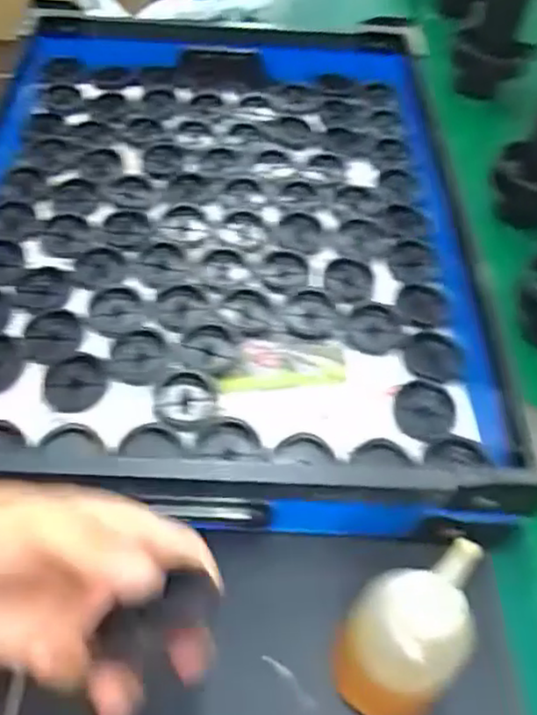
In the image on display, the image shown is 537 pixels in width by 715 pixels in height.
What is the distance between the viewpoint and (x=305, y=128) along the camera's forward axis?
78.9cm

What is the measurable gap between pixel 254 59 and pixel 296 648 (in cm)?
68.4

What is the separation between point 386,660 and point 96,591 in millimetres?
169

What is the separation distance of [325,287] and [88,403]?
0.235 meters

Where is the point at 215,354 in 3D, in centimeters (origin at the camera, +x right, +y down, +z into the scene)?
(-4.3, -0.2, 56.9)

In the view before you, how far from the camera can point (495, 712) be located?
0.421 meters

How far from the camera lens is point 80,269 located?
2.050 ft

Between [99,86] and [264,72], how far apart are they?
0.656ft

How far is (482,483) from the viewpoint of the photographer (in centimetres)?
43.3

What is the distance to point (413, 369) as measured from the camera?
57.5 cm

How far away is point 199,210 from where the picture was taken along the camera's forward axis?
0.685m

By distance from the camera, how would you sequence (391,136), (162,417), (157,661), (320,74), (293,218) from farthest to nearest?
(320,74)
(391,136)
(293,218)
(162,417)
(157,661)

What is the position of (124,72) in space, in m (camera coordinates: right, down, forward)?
(-0.174, -0.343, 0.839)

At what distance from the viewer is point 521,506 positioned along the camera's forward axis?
451 millimetres

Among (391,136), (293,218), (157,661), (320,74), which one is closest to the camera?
(157,661)

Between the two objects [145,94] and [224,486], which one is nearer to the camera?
[224,486]

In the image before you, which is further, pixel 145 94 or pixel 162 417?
pixel 145 94

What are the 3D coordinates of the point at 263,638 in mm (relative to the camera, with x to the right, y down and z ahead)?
(-3, 177, 446)

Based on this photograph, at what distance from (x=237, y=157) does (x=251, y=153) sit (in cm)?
1.9

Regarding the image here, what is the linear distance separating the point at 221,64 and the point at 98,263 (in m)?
0.362

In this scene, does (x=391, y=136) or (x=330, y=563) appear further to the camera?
(x=391, y=136)

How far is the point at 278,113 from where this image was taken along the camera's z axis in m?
0.807

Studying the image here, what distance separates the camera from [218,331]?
0.588m
